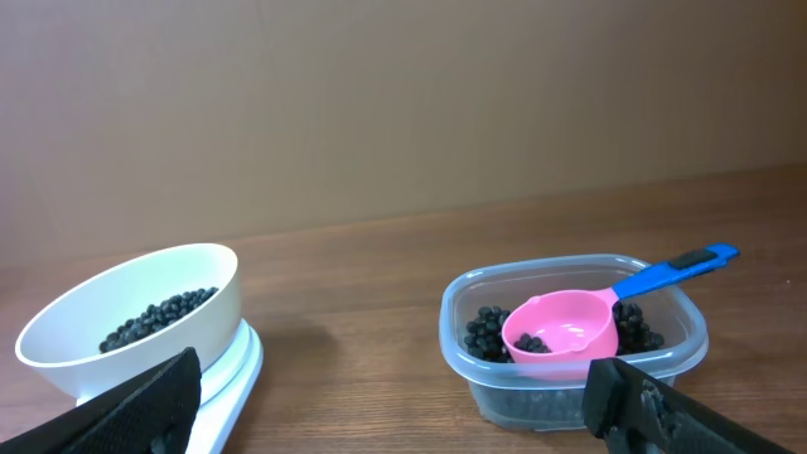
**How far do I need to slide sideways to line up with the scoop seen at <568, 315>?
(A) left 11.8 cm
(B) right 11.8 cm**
B

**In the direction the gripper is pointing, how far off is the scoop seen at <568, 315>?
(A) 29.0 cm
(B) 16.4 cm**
B

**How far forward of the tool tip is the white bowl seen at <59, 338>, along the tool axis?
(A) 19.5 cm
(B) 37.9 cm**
A

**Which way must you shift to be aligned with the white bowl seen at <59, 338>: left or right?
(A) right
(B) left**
B

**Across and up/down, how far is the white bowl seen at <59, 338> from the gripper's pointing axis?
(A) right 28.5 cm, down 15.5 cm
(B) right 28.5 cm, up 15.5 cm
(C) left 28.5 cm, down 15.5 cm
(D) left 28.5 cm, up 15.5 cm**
C

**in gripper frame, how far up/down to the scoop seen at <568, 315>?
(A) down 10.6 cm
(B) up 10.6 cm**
A

